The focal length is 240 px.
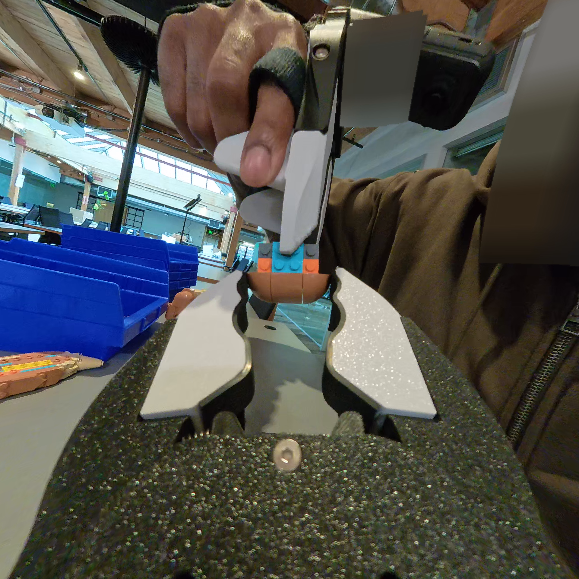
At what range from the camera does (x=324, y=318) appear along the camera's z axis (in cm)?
388.0

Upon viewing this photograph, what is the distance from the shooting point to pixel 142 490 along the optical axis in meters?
0.04

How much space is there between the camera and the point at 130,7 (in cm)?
163.9

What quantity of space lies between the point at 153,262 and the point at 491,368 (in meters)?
0.69

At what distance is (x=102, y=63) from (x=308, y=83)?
17.209 feet

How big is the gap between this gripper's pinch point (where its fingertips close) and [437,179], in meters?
0.27

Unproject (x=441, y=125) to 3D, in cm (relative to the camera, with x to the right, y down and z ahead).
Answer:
(10.5, -11.3, 16.7)

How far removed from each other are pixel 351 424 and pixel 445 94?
0.652ft

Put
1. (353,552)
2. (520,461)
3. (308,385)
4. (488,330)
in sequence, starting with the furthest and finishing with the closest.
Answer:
1. (308,385)
2. (488,330)
3. (520,461)
4. (353,552)

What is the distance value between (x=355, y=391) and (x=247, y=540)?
3.9 cm

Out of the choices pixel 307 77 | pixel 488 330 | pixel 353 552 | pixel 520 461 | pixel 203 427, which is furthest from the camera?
pixel 488 330

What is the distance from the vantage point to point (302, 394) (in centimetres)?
34.2

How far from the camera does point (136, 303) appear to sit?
1.495 ft

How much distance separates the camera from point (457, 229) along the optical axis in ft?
0.88

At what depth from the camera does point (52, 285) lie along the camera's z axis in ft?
0.84

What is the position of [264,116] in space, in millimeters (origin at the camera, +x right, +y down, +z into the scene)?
(-12, -81, 114)

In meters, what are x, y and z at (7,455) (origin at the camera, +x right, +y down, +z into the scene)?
(-0.187, 0.110, 0.161)

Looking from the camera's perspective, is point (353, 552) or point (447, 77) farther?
point (447, 77)

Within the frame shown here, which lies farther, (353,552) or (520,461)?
(520,461)

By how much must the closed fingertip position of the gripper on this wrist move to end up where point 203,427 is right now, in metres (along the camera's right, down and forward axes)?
(-0.022, 0.047, -0.079)

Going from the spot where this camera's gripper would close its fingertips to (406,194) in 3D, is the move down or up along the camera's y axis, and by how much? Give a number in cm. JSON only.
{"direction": "up", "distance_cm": 11.2}

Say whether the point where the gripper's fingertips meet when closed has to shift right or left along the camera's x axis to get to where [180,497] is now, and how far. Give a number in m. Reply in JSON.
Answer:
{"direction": "left", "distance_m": 0.019}

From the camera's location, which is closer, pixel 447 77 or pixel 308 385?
pixel 447 77

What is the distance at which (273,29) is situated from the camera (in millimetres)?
130

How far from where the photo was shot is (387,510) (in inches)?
1.68

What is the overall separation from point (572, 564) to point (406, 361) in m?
0.24

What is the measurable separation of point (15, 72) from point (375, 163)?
640.5 cm
